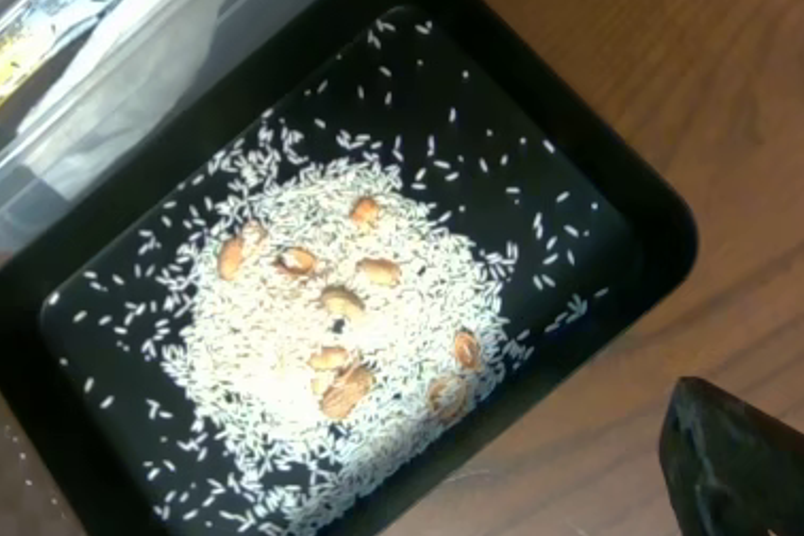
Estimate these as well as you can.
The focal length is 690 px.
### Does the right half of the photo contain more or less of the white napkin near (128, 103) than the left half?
Less

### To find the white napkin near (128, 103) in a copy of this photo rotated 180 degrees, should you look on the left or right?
Right

